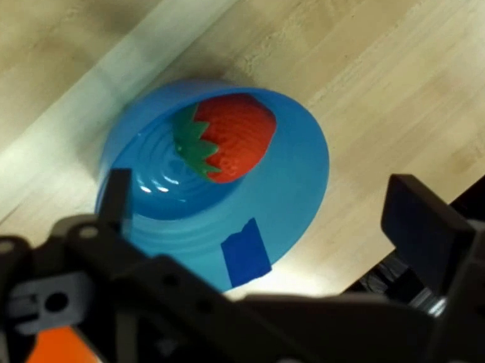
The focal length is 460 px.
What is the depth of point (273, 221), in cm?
26.3
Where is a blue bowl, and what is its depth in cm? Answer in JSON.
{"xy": [227, 226], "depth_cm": 27.5}
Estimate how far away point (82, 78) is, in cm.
22.1
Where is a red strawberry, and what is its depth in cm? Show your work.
Position in the image: (223, 129)
Endpoints: (181, 155), (274, 118)
Span in the image = √((274 - 181)² + (155 - 118)²) = 100 px
Real span ≈ 5.0 cm
Depth = focal length × real span / span in the image = 460 × 5.0 / 100 = 23.0 cm
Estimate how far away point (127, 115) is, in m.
0.222
